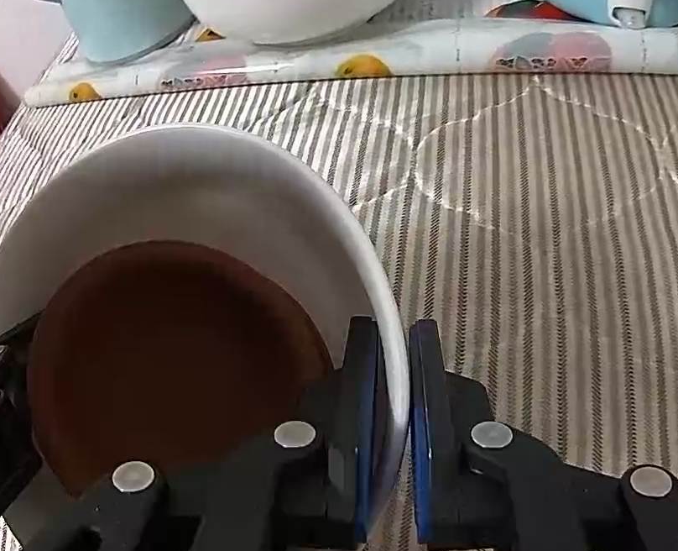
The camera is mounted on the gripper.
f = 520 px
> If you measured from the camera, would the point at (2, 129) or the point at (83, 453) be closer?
the point at (83, 453)
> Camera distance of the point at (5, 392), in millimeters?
roughly 100 millimeters
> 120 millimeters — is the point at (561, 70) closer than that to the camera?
no
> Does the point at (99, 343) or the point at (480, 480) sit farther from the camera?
the point at (99, 343)
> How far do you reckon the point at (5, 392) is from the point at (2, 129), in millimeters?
roughly 799 millimeters
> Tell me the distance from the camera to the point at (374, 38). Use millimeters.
roughly 322 millimeters
